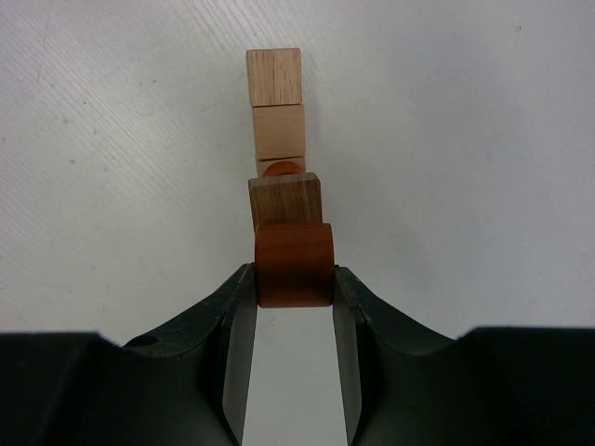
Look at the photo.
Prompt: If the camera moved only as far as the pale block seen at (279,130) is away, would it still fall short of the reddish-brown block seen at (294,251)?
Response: no

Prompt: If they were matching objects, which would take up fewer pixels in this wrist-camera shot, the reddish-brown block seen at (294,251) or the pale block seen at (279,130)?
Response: the pale block

